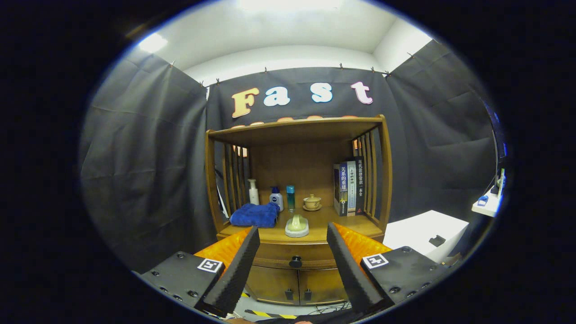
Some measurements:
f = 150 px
Operator: Give me the direct distance from the folded blue towel near [255, 215] to the slim teal bottle near [290, 197]. (in centimetres) A rough figure will do.
Robot: Around 21 centimeters.
Operator: Give me the direct distance from the drawer near [291, 252] to the countertop near [355, 225]. (in centimetres) A rough figure will do.
Robot: Around 26 centimeters.
Operator: Give me the direct distance from the scrub brush near [297, 226] to the saucer near [312, 209]. (in centimetres) A rough figure will do.
Robot: Around 23 centimeters.
